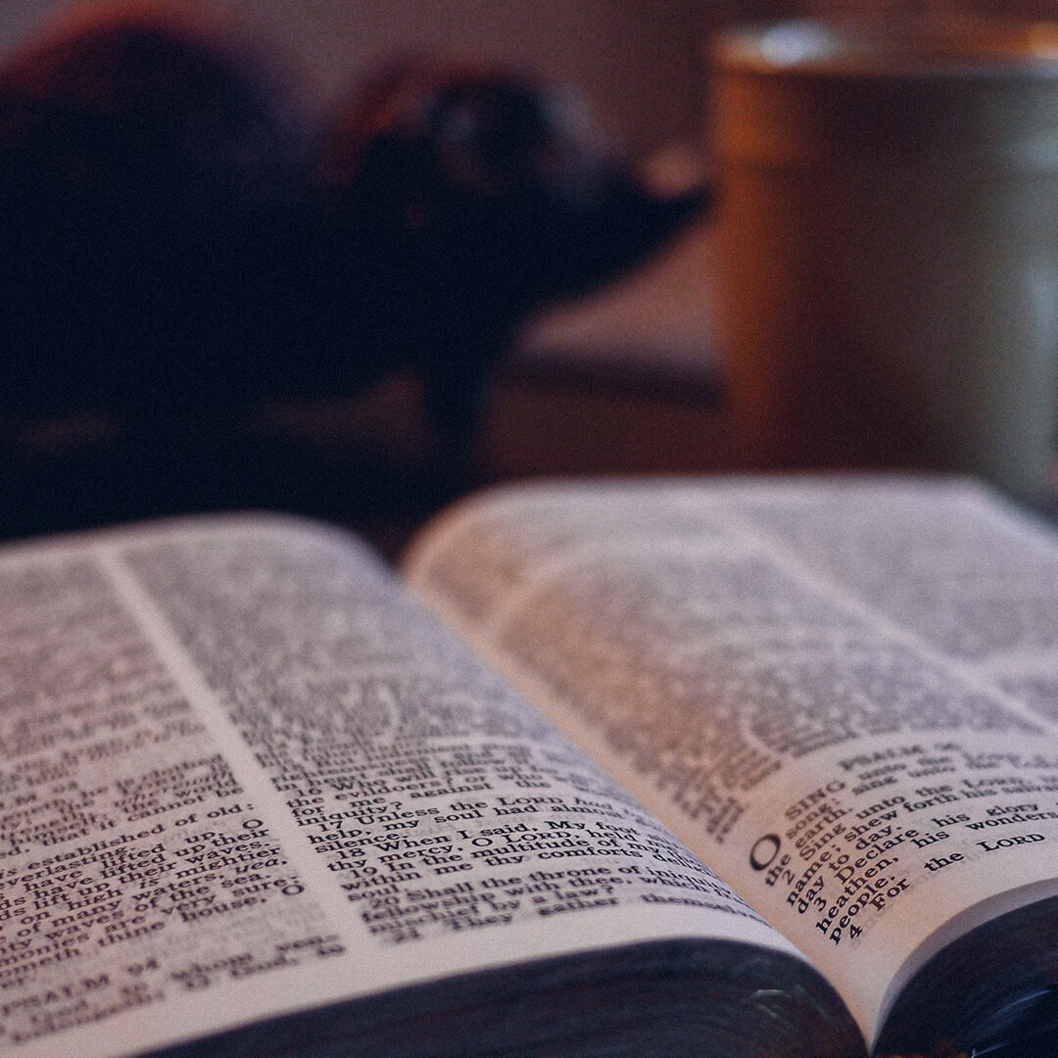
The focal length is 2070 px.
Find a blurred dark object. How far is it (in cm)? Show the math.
Location: (478, 216)
Edge pixels: (447, 454), (516, 73)
Apparent size = √((516 - 447)² + (454 - 73)²) = 387 px
Real size ≈ 8.0 cm
Depth = focal length × real size / apparent size = 2070 × 8.0 / 387 = 42.8 cm
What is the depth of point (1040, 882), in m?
0.250
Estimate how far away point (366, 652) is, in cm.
28.9
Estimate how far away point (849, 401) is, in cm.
40.9
